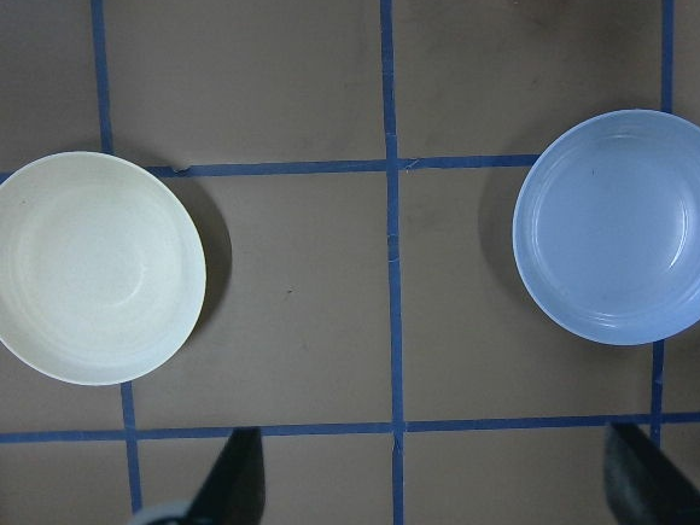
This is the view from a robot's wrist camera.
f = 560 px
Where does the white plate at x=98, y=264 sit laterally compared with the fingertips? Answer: Around 269 mm left.
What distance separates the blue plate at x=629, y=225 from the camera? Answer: It's 493 mm away.
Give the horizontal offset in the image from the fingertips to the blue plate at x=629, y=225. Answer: Roughly 198 mm right.
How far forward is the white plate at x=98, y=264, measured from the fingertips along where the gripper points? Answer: I'd say 336 mm.
